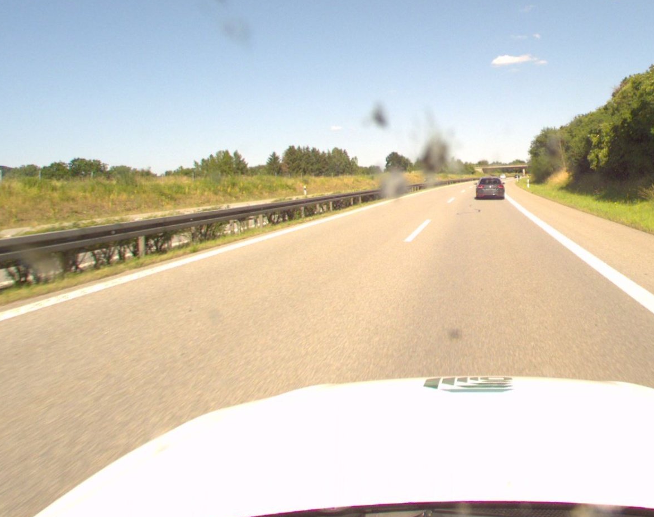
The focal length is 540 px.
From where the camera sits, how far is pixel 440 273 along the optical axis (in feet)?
27.6

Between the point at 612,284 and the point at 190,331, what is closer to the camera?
the point at 190,331

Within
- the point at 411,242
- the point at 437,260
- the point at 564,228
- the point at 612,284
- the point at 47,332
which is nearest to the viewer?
the point at 47,332

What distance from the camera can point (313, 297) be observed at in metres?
7.19

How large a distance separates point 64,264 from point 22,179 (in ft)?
101

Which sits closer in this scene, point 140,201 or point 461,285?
point 461,285

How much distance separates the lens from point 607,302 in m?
5.92

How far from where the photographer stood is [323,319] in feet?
19.6

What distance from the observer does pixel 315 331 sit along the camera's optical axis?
18.6 ft

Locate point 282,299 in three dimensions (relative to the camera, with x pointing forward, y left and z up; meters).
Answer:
(7.17, 0.46, -0.46)

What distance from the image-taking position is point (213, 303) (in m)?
7.17

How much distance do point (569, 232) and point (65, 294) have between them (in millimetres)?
10575

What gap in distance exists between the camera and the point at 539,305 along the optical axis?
6.02 metres

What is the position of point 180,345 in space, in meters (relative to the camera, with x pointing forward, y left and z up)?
(5.55, 1.22, -0.73)

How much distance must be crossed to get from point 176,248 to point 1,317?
658 centimetres

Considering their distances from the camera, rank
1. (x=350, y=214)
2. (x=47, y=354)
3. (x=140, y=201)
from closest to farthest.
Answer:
(x=47, y=354) → (x=350, y=214) → (x=140, y=201)

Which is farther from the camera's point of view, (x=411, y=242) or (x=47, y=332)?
(x=411, y=242)

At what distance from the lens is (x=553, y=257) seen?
9.24 meters

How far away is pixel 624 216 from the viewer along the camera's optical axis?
610 inches

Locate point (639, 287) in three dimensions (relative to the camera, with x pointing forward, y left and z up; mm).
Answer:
(6828, -4267, -451)

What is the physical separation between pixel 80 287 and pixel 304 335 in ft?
14.3

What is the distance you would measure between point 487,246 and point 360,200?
800 inches

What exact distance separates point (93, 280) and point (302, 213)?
13.2 metres
